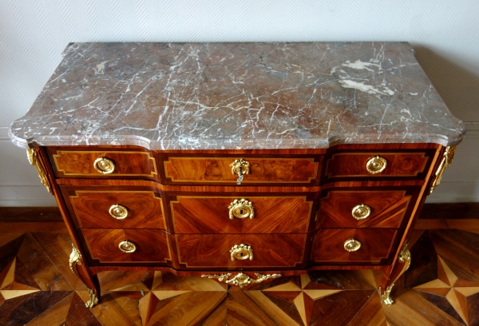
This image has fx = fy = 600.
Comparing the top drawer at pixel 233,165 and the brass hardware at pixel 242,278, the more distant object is the brass hardware.
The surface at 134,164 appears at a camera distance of 1.67 meters.
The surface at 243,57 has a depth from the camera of 1.89 meters.
